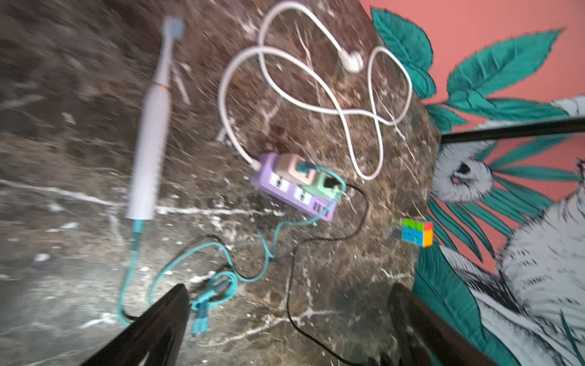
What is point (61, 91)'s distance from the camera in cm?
18.9

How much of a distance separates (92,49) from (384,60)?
0.549 meters

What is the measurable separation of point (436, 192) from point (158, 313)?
889mm

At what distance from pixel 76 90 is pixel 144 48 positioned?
0.077 metres

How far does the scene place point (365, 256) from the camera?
47.3cm

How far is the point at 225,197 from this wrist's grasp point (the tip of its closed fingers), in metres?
0.205

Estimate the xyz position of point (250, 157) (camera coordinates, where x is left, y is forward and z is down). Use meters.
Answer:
(0.052, 0.288, -0.027)

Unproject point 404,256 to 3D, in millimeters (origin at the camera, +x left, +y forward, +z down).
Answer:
(-333, 583, 210)

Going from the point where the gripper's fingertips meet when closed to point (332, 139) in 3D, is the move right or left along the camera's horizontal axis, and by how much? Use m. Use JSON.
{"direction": "right", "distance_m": 0.088}

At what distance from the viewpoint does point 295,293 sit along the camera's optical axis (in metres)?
0.355

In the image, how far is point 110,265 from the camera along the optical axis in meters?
0.212

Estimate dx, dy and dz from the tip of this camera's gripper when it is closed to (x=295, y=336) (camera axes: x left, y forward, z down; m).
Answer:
(-0.015, 0.262, 0.208)

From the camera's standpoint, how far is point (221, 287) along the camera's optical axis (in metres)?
0.265

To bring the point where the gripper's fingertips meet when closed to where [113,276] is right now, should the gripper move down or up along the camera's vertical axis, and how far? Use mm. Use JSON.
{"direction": "down", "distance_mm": 46}

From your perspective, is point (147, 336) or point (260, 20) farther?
point (260, 20)

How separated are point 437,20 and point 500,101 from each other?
32.3cm

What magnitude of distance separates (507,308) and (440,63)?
611 mm

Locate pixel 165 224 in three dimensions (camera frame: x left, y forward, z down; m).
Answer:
(0.142, 0.240, 0.051)

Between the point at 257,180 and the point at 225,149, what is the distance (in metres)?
0.058

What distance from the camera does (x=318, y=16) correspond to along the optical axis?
37.2 centimetres

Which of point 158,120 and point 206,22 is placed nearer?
point 158,120

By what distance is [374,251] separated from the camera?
1.625ft

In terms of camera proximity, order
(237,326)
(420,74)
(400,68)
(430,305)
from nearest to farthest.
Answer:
(237,326)
(400,68)
(420,74)
(430,305)

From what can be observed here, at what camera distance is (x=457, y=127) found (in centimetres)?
72.1

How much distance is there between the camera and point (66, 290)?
0.636 ft

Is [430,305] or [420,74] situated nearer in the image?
[420,74]

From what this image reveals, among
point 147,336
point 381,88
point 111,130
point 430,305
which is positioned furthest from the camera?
point 430,305
